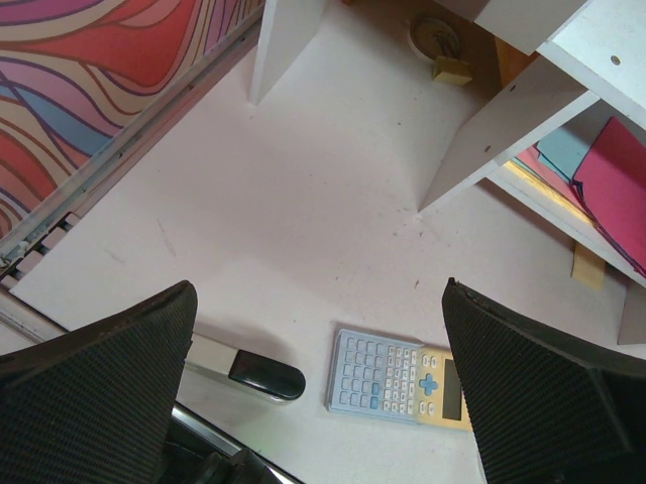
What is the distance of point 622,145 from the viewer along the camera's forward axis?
17.18 inches

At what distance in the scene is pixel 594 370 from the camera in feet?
0.22

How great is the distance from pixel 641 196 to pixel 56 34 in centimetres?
57.2

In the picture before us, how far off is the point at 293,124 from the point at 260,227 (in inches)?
5.54

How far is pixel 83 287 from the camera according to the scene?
1.187 feet

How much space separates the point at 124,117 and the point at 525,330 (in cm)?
48.6

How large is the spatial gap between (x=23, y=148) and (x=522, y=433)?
0.43m

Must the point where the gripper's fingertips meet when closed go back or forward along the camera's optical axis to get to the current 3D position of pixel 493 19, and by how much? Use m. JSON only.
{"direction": "forward", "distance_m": 0.091}

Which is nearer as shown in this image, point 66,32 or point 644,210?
point 66,32

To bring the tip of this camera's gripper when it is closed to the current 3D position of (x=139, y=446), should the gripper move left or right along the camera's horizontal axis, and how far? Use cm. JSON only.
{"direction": "left", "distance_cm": 4.6}

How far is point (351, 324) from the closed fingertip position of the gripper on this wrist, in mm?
285

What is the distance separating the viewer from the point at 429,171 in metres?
0.52

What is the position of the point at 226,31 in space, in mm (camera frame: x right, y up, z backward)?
(-134, 292, -546)

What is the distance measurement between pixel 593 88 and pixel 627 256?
20.4cm

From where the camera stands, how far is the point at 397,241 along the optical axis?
0.47m

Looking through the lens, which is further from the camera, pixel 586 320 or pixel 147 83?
pixel 586 320

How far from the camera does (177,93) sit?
1.662 feet

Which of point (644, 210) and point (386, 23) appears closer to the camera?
point (644, 210)

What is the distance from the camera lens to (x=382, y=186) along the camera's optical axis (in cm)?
49.0

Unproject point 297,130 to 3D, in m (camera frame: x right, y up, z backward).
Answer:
(-0.031, 0.134, -0.480)

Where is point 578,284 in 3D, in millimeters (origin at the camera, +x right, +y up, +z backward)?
(345, -58, -531)

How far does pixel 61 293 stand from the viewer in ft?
1.17

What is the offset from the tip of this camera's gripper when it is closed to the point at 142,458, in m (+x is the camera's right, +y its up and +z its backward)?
(-0.047, -0.040, 0.044)

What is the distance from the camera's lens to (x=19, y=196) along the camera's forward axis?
381mm

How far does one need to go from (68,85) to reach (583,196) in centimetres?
49.9

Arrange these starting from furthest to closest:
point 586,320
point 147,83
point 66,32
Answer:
point 586,320
point 147,83
point 66,32

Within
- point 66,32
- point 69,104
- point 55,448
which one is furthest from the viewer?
point 69,104
